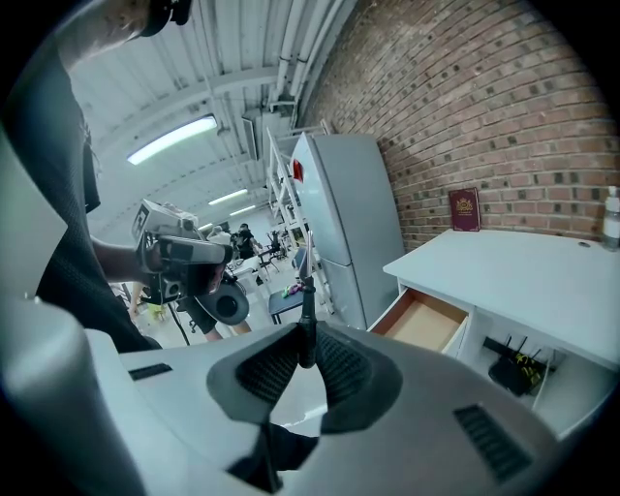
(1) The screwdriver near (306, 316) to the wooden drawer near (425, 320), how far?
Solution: The distance is about 64.9 cm.
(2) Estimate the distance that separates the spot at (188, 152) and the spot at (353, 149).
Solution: They're about 268.5 cm apart.
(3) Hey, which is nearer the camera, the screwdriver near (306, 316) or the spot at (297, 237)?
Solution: the screwdriver near (306, 316)
